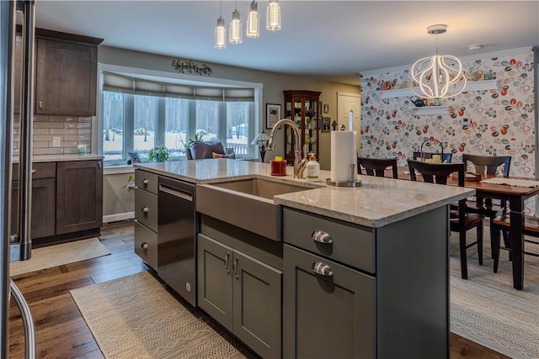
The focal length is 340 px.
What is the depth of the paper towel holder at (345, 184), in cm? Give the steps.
Opposite edges: (325, 180), (361, 180)
Physical size: about 18.9 cm
Apparent size = 361 - 325 = 36 px
Depth = focal length * physical size / apparent size = 340 * 18.9 / 36 = 178.5 cm
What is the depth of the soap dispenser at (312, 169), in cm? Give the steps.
Opposite edges: (313, 155), (312, 181)
Physical size: about 15.5 cm
Apparent size = sqrt((313 - 312)^2 + (181 - 155)^2) = 26 px
Depth = focal length * physical size / apparent size = 340 * 15.5 / 26 = 202.7 cm
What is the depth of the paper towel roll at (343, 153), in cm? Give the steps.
Opposite edges: (343, 130), (343, 182)
Physical size: about 26.8 cm
Apparent size = 182 - 130 = 52 px
Depth = focal length * physical size / apparent size = 340 * 26.8 / 52 = 175.2 cm
